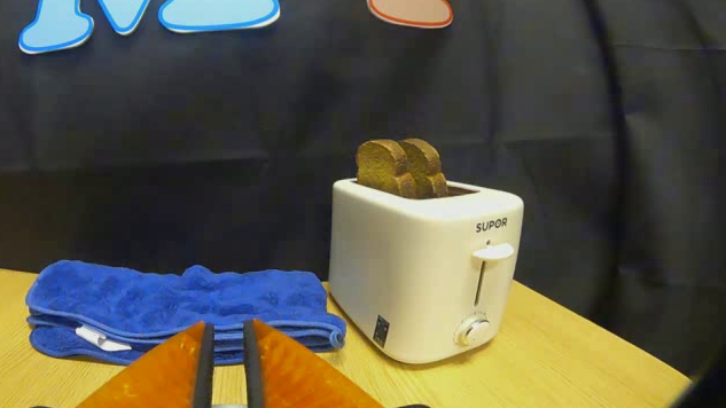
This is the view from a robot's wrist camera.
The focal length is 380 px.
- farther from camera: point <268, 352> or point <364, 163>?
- Point <364, 163>
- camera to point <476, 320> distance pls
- 29.5 centimeters
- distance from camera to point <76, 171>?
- 34.7 centimeters
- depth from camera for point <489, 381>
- 27.6 centimeters
